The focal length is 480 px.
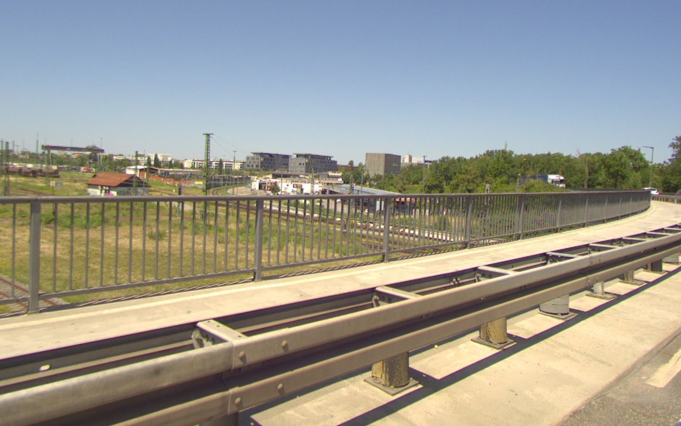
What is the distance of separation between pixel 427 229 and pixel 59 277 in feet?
128

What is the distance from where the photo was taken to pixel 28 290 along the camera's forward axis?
117 feet

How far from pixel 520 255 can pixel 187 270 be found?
39.2 m

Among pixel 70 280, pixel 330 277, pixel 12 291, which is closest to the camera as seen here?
pixel 12 291

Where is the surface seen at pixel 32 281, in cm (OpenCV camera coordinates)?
(-2470, 531, 3726)

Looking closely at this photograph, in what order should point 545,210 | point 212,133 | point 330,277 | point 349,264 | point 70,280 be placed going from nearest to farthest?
1. point 545,210
2. point 70,280
3. point 330,277
4. point 349,264
5. point 212,133

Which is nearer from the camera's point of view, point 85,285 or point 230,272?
point 85,285

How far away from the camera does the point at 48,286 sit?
35.8 m

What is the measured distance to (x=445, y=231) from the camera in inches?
337

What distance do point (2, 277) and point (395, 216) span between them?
143 feet

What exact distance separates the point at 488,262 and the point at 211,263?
42363 millimetres

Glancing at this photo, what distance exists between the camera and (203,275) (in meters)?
41.8

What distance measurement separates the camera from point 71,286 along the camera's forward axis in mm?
36188

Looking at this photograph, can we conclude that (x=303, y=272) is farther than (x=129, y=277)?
Yes

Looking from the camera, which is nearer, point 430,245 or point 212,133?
point 430,245

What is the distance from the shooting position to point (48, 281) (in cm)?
3711

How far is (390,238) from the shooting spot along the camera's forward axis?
24.0 feet

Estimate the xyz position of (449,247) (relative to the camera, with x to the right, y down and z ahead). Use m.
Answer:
(1.97, 0.59, 8.89)

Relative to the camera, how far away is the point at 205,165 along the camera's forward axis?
69.0 meters

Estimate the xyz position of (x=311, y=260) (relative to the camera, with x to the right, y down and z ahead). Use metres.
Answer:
(-3.21, 4.90, 52.07)

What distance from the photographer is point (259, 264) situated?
47.6 meters

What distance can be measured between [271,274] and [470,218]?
3578 cm

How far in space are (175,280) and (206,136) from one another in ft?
111
